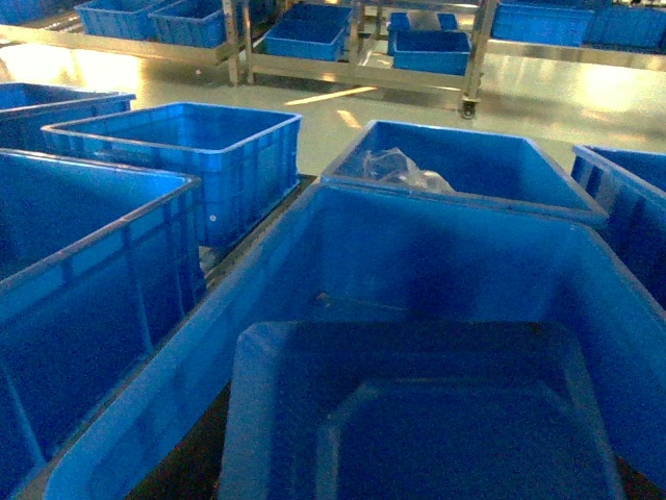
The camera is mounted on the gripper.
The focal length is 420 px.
Input: Which is farther from the spot the photo was taken from, the spot at pixel (102, 95) or the spot at pixel (225, 286)?
Output: In this photo, of the spot at pixel (102, 95) and the spot at pixel (225, 286), the more distant one is the spot at pixel (102, 95).
Input: Estimate the camera's range to the spot at pixel (381, 316).
Output: In this image, the depth of the spot at pixel (381, 316) is roughly 54 cm.
Input: How far is the spot at pixel (616, 342) from where the picture was taken?
Output: In this image, the depth of the spot at pixel (616, 342) is roughly 35 cm.
Input: Length of the straight line joining the spot at pixel (102, 95) and the spot at pixel (225, 286)?
Output: In the real scene, the spot at pixel (102, 95) and the spot at pixel (225, 286) are separated by 94 cm, point to point.
Input: Distance, the spot at pixel (381, 316) to the spot at pixel (611, 280)?
Output: Measured in 3D, the distance from the spot at pixel (381, 316) to the spot at pixel (611, 280) is 26 cm.
